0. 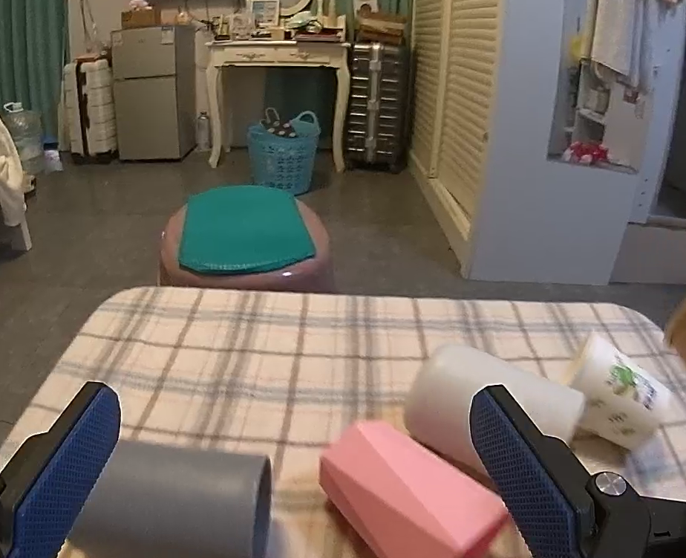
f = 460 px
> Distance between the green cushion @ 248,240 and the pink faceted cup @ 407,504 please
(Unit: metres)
~0.494m.
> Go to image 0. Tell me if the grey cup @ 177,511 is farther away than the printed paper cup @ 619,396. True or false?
False.
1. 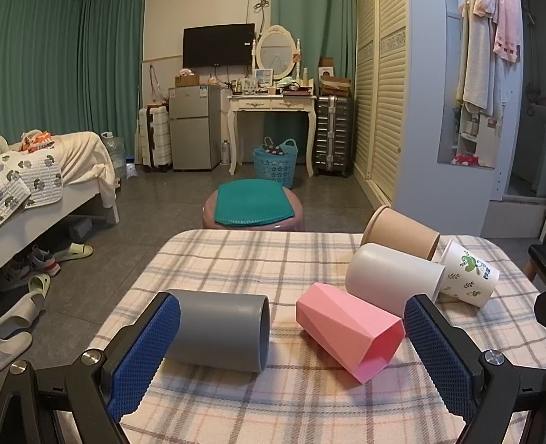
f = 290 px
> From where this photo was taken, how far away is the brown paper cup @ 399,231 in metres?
~0.345m.
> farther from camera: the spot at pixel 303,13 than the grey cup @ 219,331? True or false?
True.
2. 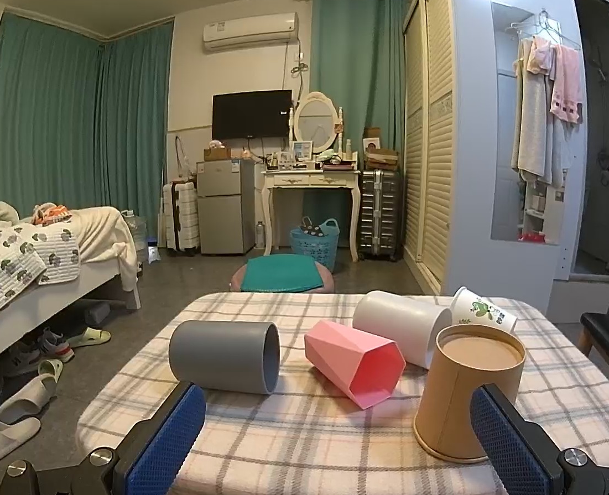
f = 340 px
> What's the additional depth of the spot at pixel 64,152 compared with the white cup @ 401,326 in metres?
~2.323m.
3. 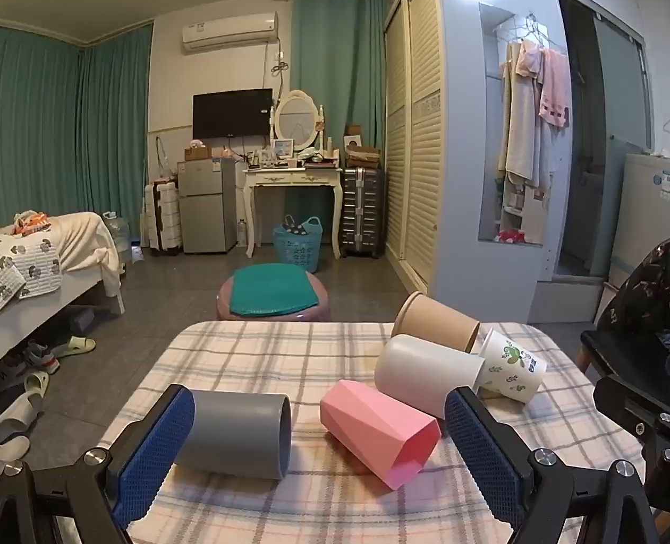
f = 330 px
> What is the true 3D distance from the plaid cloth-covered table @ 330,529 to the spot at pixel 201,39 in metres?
~3.304m.
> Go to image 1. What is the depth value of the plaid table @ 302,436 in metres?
~0.184m.
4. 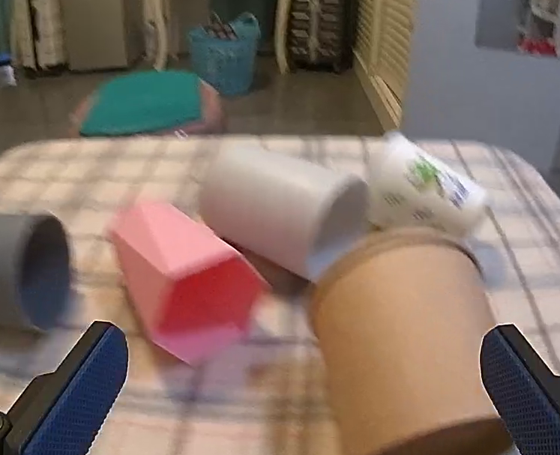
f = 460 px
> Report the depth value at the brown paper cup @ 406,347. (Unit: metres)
~0.160m.
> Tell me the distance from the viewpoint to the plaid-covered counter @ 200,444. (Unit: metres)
~0.201m.
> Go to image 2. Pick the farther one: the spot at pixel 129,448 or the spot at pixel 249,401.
The spot at pixel 249,401.
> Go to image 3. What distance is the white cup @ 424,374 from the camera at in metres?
~0.286m.
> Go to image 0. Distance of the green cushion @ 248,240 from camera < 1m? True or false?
True.
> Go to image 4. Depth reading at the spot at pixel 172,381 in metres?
~0.233m.
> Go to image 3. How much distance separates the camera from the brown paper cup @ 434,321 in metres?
~0.360m.
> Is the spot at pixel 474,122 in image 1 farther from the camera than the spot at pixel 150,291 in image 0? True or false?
True.
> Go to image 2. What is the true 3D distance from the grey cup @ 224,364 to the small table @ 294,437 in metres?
~0.092m.
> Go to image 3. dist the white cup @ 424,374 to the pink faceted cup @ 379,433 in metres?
~0.087m.
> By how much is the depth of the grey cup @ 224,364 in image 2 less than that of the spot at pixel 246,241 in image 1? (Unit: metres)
0.180m.
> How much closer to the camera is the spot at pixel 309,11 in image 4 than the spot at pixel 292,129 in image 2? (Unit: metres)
0.594m.
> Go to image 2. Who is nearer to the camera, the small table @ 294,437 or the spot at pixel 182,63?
The small table @ 294,437.
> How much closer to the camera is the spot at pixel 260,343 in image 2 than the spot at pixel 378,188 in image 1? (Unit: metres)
1.566m.
